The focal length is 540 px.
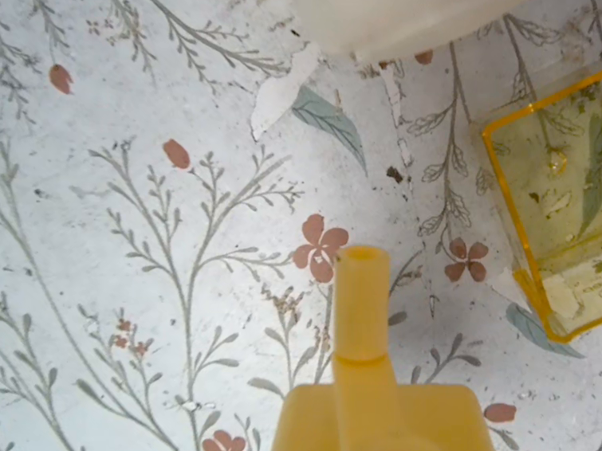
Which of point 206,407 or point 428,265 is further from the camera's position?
point 206,407

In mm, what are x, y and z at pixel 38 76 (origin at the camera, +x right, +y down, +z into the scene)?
(-71, -39, 170)

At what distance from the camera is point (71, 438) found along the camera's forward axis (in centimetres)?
20.0

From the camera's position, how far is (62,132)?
0.173m

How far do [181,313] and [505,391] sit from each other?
4.36 inches

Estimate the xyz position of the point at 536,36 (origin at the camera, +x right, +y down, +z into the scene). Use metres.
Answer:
(0.068, -0.051, 0.145)

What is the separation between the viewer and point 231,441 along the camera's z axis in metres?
0.192

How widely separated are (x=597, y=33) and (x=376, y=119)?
0.068 meters

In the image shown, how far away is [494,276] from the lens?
6.46 inches

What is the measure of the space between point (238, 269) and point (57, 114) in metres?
0.066

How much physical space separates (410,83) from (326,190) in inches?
1.54

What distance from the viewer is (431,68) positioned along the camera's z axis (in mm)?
152

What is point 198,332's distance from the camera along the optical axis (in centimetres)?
18.3

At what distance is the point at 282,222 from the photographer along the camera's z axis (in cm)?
17.0

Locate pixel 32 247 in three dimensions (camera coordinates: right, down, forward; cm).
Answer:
(-7.9, 0.7, 18.4)

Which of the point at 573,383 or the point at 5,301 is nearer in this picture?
the point at 573,383

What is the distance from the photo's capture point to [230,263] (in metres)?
0.176

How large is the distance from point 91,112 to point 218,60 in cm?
4.0

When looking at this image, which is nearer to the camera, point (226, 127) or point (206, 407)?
point (226, 127)

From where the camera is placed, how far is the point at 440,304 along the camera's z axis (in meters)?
0.169

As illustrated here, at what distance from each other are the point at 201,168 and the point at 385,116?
0.057m
